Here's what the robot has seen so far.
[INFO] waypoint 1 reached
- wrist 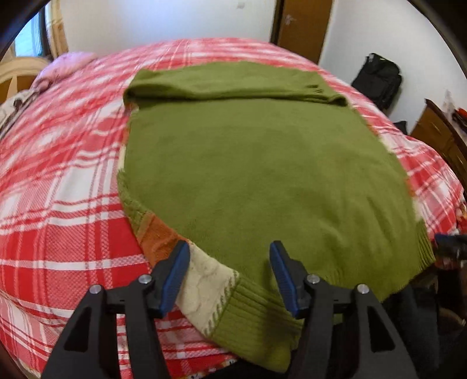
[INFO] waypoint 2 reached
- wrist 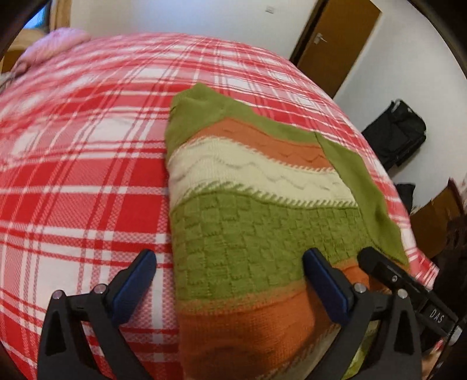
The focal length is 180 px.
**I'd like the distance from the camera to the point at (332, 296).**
7 centimeters

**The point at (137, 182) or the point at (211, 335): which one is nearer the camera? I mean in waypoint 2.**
the point at (211, 335)

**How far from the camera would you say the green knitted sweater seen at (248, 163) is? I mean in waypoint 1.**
16 centimeters

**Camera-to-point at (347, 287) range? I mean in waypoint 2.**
7 centimeters

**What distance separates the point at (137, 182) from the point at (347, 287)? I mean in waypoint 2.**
18 centimeters

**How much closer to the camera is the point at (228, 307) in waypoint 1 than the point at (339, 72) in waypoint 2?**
145 centimeters

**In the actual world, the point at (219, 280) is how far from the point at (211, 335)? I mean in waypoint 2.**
3 centimeters

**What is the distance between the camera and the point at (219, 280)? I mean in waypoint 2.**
8 centimeters

